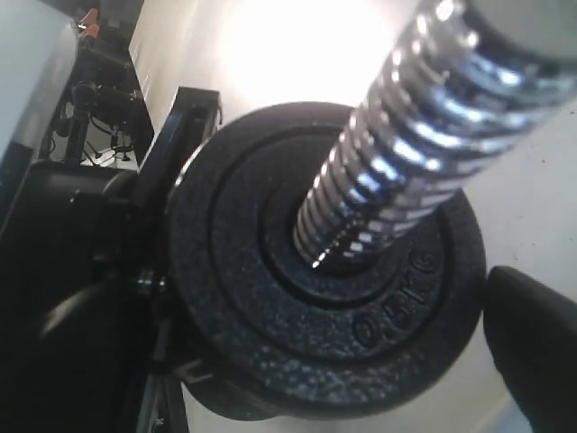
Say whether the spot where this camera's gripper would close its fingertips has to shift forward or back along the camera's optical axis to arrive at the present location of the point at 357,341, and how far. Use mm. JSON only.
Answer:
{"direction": "back", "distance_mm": 30}

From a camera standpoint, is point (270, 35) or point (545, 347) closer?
point (545, 347)

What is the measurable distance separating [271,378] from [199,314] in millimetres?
18

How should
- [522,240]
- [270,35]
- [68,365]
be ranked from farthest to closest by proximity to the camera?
[270,35] → [522,240] → [68,365]

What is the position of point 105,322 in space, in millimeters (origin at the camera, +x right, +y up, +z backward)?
(-34, -23, -83)

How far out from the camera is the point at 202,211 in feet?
0.313

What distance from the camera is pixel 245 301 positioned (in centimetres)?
8.9

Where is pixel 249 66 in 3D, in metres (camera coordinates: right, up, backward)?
(-0.043, 0.146, -0.496)

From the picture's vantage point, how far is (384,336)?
0.302ft

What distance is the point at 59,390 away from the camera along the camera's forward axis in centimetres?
7.3

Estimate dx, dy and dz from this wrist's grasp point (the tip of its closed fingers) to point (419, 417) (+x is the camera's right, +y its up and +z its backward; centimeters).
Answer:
(5.4, -5.9, -6.9)

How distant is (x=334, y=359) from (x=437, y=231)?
3.8cm

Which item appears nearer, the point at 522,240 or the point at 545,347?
the point at 545,347

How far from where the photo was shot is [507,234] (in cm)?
18.0

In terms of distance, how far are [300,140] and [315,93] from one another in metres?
0.254

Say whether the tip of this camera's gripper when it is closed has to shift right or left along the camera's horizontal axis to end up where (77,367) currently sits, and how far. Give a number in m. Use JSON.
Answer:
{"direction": "left", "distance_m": 0.038}

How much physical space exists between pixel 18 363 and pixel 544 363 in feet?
0.289

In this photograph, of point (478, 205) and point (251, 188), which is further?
point (478, 205)

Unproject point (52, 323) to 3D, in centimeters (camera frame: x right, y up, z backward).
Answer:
(-3.8, -2.1, -7.3)

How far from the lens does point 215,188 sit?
9.8cm

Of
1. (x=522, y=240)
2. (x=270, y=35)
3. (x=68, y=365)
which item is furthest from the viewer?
(x=270, y=35)

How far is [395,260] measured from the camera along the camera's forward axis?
98 millimetres

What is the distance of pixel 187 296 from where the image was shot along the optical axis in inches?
3.46

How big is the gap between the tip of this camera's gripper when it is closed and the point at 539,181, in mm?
118

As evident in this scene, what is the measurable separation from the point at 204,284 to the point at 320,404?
32mm

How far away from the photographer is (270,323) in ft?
0.289

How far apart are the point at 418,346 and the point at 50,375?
0.068 m
